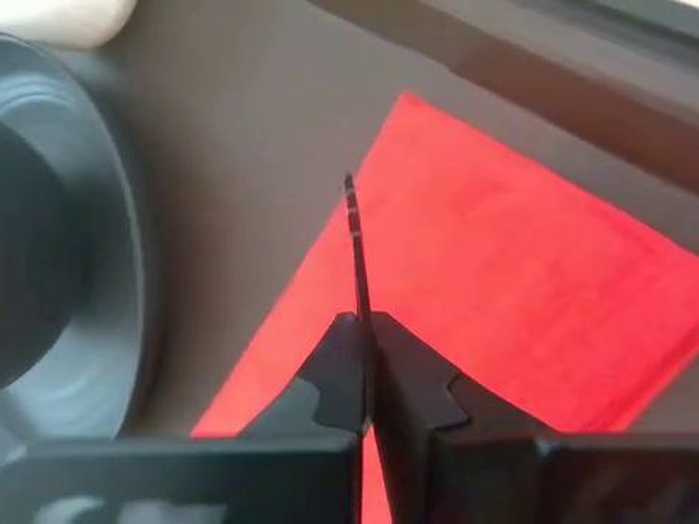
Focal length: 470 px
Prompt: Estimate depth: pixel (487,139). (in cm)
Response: 14.9 centimetres.

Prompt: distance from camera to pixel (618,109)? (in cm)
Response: 13.2 centimetres.

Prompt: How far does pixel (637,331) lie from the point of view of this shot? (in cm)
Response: 13.4 centimetres.

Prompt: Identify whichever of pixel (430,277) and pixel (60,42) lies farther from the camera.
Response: Pixel (60,42).

